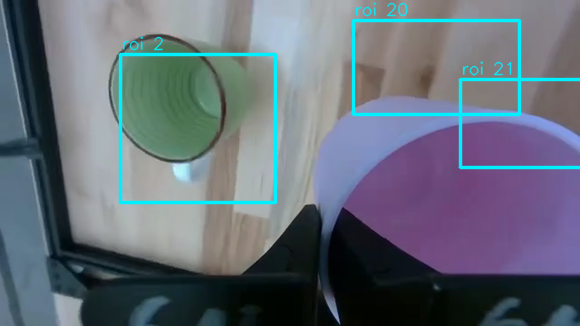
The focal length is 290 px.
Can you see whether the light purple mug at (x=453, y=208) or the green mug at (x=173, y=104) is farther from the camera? Comparing the light purple mug at (x=453, y=208) with the green mug at (x=173, y=104), the object at greater depth is the green mug.
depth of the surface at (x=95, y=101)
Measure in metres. The z-distance from the camera to the surface at (x=95, y=101) is 0.327 meters.
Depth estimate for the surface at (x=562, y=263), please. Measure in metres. The z-distance from the camera to the surface at (x=562, y=263) is 0.109 meters.
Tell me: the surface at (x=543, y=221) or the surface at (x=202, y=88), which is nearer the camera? Out of the surface at (x=543, y=221) and the surface at (x=202, y=88), closest to the camera is the surface at (x=543, y=221).
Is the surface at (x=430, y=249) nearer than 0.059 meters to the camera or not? no
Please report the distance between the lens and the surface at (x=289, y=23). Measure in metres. The z-distance from the camera to the surface at (x=289, y=23) is 0.270 meters.
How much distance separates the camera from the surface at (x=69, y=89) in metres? The surface at (x=69, y=89) lies at roughly 0.327 meters from the camera.
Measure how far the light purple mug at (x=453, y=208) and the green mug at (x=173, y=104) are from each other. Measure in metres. Going straight from the light purple mug at (x=453, y=208) to the green mug at (x=173, y=104) covers 0.224 meters.
